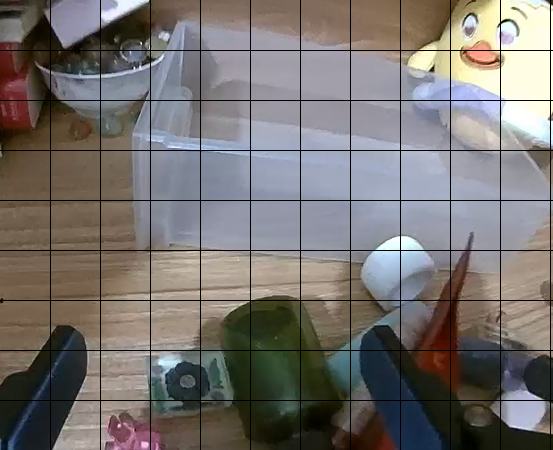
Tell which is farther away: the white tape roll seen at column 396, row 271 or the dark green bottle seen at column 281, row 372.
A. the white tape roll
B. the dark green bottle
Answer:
A
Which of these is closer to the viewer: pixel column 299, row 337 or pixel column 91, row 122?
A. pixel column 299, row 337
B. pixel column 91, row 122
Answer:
A
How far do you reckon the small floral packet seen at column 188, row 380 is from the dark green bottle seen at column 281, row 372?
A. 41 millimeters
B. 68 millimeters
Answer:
A
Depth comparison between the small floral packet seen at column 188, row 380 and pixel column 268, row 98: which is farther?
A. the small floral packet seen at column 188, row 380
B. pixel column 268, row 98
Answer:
B
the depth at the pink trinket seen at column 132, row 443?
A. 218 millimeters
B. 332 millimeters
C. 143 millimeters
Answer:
C
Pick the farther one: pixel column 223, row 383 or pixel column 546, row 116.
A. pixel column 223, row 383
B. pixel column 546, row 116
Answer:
B
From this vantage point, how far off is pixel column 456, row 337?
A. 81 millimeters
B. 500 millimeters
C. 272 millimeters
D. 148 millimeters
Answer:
D
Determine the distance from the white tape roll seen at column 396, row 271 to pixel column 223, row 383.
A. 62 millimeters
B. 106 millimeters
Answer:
B
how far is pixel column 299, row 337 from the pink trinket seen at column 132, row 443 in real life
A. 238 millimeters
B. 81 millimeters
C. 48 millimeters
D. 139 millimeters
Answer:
B
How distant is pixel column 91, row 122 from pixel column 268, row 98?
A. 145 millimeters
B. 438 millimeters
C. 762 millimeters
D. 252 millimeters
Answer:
A
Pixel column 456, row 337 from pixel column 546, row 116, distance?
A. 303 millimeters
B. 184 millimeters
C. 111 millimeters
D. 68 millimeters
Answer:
A
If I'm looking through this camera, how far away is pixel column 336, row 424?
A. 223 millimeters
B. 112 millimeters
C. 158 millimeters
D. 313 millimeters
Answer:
C
